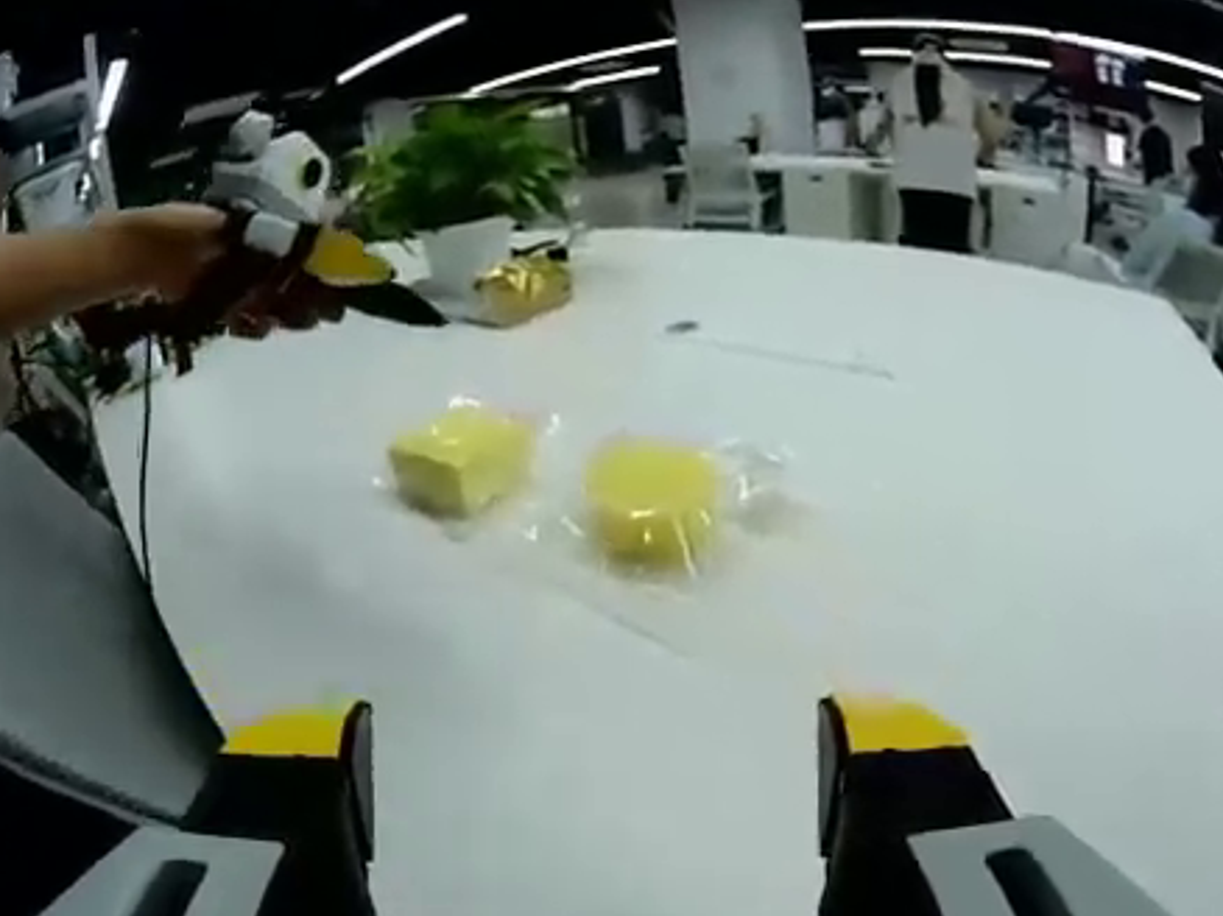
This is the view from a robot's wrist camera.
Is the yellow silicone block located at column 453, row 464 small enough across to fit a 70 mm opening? No.
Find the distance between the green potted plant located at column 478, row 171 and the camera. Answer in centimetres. About 83 cm.
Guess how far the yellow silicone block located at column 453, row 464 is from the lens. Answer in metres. About 0.39 m.
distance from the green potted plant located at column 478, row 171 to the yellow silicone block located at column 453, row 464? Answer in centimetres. About 63 cm.
